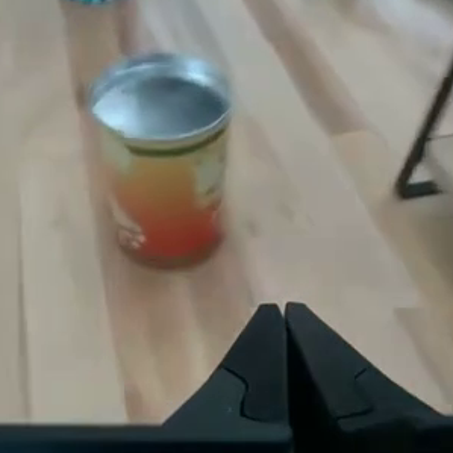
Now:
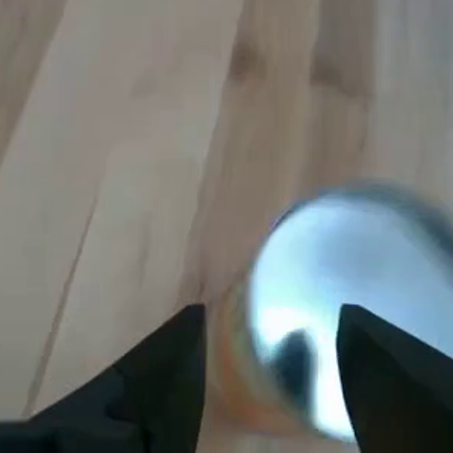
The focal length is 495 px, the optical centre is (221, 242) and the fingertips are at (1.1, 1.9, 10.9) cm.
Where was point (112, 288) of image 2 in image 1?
[49, 234]
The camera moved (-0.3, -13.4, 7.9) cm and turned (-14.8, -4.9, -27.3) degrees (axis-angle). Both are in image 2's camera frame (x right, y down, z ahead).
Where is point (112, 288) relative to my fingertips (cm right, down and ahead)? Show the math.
Same point in image 1: (49, 234)
Lens distortion: small
Without the rotation = (49, 234) rotated by (14.8, 4.9, 27.3) degrees = (139, 37)
Disparity in y = 37 - 288 = -251 px
Pixels from centre = 37 - 242 = -205 px
Depth = (focal length · move down - pixels from centre · move ahead) / disparity = (495 · (-13.4) - (-205) · 7.9) / (-251) = (-6633 - (-1619.5)) / (-251) = -5013.5 / (-251) = 20.0 cm
Right of the camera = (x - centre x) · depth / focal length = (112 - 221) · 20.0 / 495 = -4.4 cm
Down from the camera = (y - centre y) · depth / focal length = (288 - 242) · 20.0 / 495 = 1.9 cm
Offset = (right, down, depth) - fingertips = (-4.4, 1.9, 20.0) - (1.1, 1.9, 10.9) = (-5.5, 0.0, 9.1) cm
Between the fingers? no
